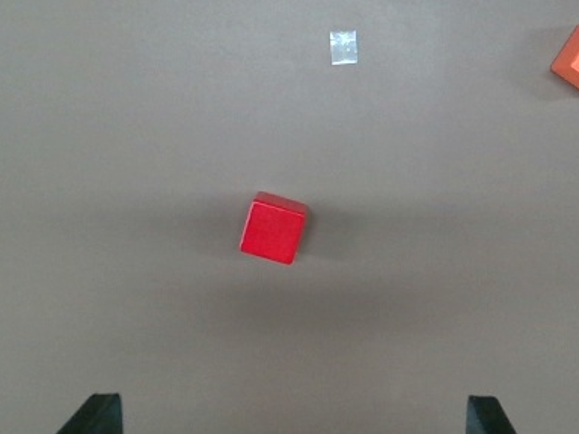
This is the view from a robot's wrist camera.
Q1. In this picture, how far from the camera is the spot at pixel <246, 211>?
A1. The camera is 574 mm from the spot at pixel <246, 211>.

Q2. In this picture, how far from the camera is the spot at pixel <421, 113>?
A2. The camera is 546 mm from the spot at pixel <421, 113>.

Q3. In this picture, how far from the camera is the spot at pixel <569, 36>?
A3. The camera is 523 mm from the spot at pixel <569, 36>.

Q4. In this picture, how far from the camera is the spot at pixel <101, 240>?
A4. The camera is 587 mm from the spot at pixel <101, 240>.

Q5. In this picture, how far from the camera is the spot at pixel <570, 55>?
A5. The camera is 499 mm from the spot at pixel <570, 55>.

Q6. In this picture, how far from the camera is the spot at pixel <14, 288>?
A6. The camera is 602 mm from the spot at pixel <14, 288>.

